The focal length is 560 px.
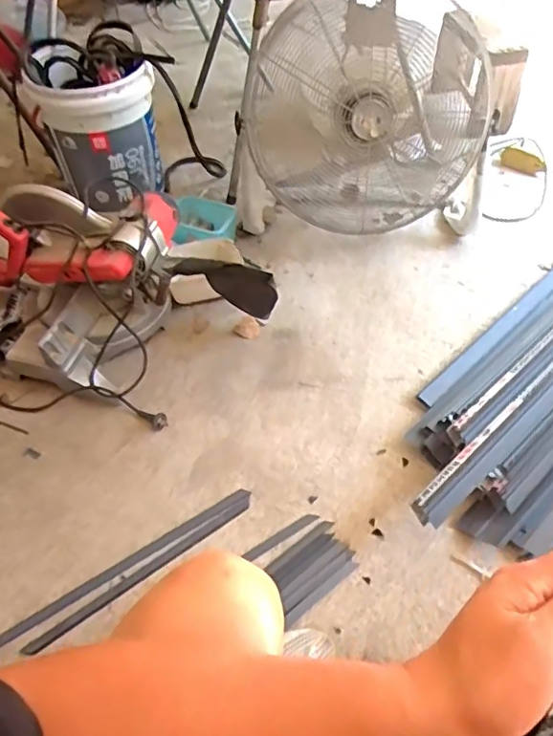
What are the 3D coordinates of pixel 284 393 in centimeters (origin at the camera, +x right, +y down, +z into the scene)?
(1.7, 5.3, 116.1)

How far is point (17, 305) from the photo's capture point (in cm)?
129.1

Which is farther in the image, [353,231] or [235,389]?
[353,231]

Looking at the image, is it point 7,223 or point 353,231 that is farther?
point 353,231

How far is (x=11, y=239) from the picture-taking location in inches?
40.10

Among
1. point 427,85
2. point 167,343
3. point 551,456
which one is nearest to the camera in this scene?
point 551,456

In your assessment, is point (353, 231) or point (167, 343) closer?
point (167, 343)

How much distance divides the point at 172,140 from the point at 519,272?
1.07 meters

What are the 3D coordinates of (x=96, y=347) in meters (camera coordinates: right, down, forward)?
(-0.385, -0.044, 1.196)

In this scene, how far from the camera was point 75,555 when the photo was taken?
961 millimetres

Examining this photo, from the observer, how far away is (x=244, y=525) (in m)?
0.99

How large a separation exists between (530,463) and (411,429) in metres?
0.22

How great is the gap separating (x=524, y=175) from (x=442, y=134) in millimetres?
275

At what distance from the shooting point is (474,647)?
0.31m

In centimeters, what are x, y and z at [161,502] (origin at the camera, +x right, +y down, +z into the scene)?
(-21.0, 24.5, 101.9)

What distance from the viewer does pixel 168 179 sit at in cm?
163.8

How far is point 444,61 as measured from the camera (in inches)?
75.31

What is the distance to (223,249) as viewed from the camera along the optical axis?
1.33 metres

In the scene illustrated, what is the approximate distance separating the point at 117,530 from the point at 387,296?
2.625 ft

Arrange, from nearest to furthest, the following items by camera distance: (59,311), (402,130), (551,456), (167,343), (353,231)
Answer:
(551,456) < (59,311) < (167,343) < (353,231) < (402,130)

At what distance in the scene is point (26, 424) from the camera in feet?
3.76

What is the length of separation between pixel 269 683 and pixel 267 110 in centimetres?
162.2

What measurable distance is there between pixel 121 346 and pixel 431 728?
0.98 metres
